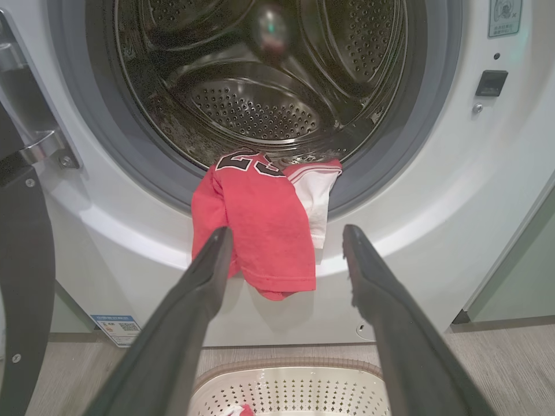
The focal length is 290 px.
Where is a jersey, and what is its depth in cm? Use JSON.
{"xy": [263, 231], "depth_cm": 31.9}
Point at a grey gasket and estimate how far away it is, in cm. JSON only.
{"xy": [112, 138], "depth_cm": 27.4}
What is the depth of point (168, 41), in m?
0.539
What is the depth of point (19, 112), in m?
0.238
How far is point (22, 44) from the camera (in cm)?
21.6
